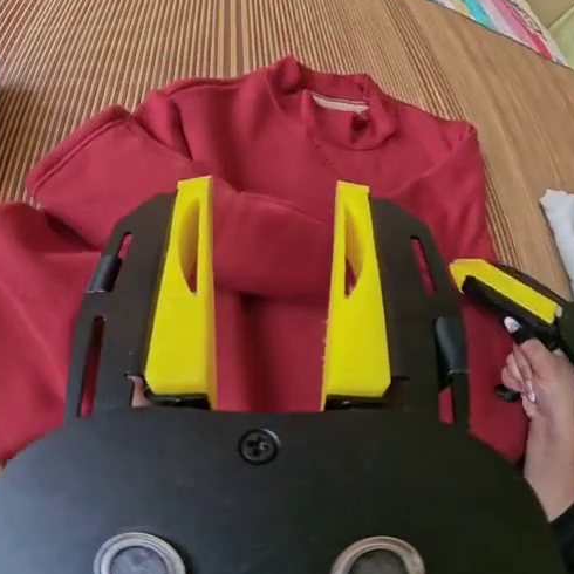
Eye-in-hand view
Taking depth into account, the point at <209, 16> and the point at <343, 394> are 470 mm apart.
Measured from the camera, the point at <143, 179> is 221 mm away.
Comparing how far the point at <343, 394> and the point at <209, 164> are from the camera, the nearer is the point at <343, 394>.
The front-to-back separation from the point at <209, 16> back to the point at <430, 90> is 117 mm.
The estimated depth of the point at <465, 56> from the camera is 521 mm.
The point at <91, 12> appears at a camera distance of 271 mm.
The direct distance between the point at <209, 164> and the point at <430, 90> works out to 416 mm.
